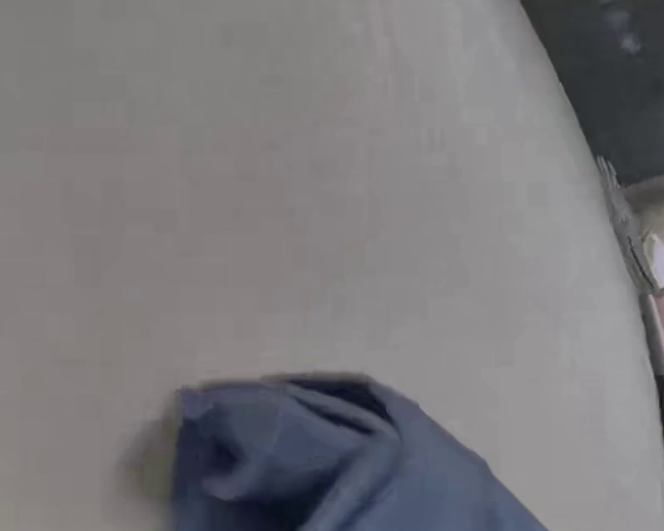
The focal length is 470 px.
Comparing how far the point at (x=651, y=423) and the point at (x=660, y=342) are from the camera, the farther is the point at (x=660, y=342).
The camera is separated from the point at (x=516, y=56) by sixty-seven centimetres.
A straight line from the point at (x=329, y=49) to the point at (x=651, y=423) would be ninety-three centimetres long.
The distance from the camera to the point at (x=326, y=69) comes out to twenty-one centimetres.
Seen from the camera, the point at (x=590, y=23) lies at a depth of two hundred twenty-seven centimetres.
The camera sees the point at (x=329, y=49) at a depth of twenty-two centimetres.
